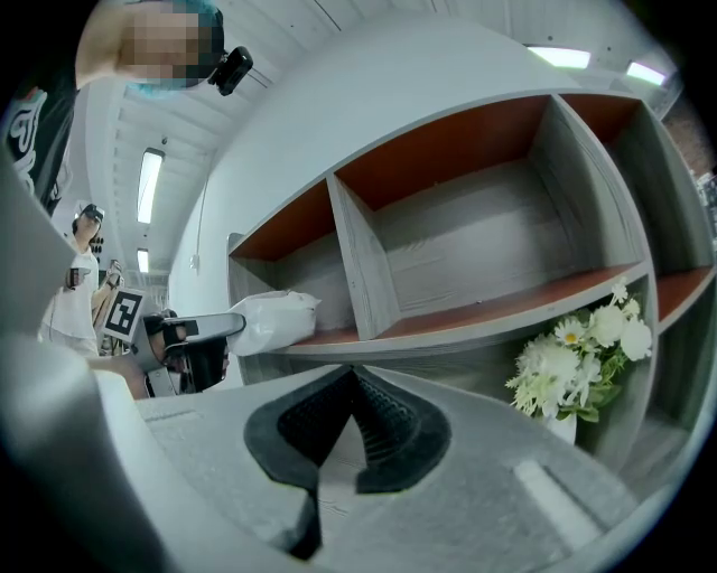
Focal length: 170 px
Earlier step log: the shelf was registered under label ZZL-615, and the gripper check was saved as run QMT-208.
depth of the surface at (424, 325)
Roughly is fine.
Around 17 centimetres
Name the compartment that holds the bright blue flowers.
There are no bright blue flowers in view; the bouquet is mostly white with some greenery, and it's in a lower compartment.
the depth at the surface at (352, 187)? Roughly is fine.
Around 22 centimetres
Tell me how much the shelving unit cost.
The photo doesn't show what the shelving unit cost, so I can't tell.
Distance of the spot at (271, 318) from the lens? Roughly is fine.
Around 21 centimetres
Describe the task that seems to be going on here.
Hand-held or robotic grippers seem to be handling items at a shelving unit, perhaps to arrange or tidy them.
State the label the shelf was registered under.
ZZL-615
